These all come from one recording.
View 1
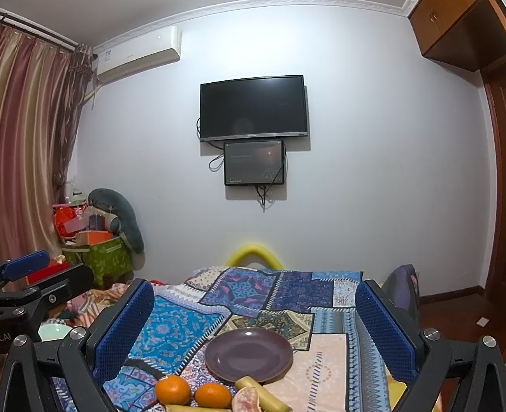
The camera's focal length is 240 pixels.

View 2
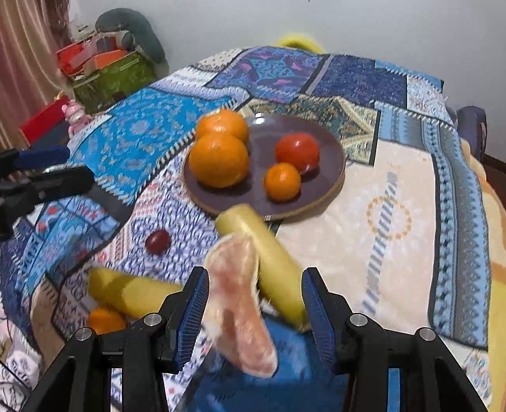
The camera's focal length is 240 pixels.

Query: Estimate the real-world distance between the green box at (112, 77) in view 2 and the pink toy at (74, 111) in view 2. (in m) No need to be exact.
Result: ~0.6 metres.
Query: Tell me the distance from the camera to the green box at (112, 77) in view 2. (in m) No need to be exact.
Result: ~1.1 metres.
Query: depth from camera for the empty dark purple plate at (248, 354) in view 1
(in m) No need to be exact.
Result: ~0.5 metres.
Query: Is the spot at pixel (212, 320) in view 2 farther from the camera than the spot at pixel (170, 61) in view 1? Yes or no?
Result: No.
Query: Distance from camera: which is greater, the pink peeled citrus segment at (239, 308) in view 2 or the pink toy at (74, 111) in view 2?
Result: The pink toy.
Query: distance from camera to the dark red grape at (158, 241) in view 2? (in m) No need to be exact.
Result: ~0.2 metres.
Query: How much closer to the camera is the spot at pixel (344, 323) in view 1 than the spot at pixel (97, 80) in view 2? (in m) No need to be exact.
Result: 0.5 metres.
